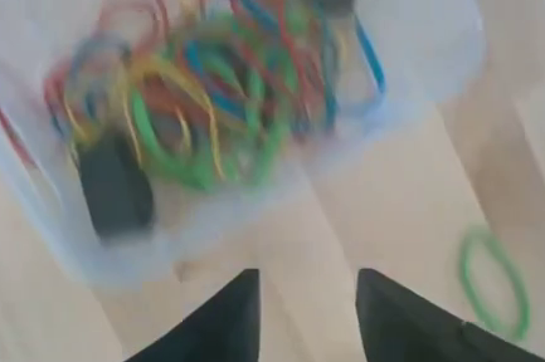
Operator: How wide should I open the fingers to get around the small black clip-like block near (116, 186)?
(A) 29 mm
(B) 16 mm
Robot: (A)
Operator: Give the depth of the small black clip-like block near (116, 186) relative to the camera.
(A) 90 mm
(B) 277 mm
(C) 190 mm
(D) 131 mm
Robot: (C)
